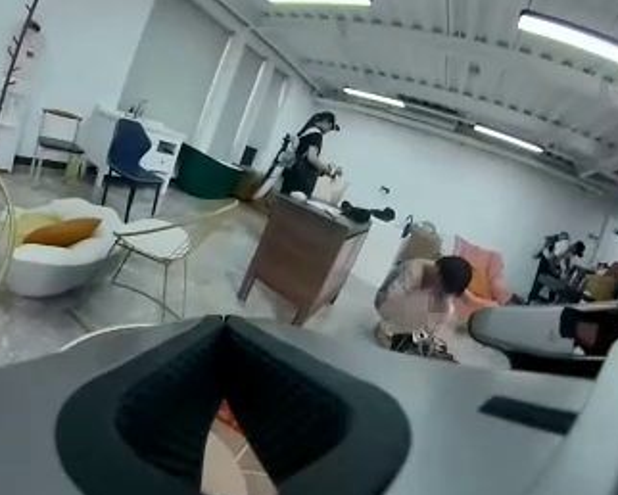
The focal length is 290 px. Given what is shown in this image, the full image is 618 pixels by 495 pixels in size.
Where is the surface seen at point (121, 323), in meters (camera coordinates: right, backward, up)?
(-0.836, -1.190, -0.402)

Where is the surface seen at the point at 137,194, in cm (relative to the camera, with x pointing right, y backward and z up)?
(-186.9, -277.1, 52.0)

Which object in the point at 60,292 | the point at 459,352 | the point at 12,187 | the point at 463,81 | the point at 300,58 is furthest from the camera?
the point at 300,58

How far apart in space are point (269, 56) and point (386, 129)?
2.707m

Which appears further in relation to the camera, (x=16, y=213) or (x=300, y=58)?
(x=300, y=58)

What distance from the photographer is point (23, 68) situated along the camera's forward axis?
4.442 ft

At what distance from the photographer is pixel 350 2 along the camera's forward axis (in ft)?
6.957

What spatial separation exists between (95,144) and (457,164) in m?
5.939

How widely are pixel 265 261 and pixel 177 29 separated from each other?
3235 mm

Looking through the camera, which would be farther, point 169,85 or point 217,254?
point 169,85

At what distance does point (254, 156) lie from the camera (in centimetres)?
525.5

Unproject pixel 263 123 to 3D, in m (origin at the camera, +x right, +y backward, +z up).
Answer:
(-0.775, -5.071, 2.310)

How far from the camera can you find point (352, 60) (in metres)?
4.263

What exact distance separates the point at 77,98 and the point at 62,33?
707 millimetres

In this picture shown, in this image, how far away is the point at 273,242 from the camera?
176.8 cm

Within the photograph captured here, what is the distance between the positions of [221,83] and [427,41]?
9.544ft

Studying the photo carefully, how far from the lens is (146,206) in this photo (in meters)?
2.592

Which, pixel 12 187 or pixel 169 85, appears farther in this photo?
pixel 169 85

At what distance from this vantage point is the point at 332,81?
4979 mm

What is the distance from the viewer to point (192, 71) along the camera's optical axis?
3.273 meters

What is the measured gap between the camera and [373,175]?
19.093 feet

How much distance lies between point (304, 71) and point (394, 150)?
7.646 feet

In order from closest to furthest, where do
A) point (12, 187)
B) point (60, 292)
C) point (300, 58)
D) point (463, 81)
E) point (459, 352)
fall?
point (60, 292) < point (12, 187) < point (459, 352) < point (463, 81) < point (300, 58)
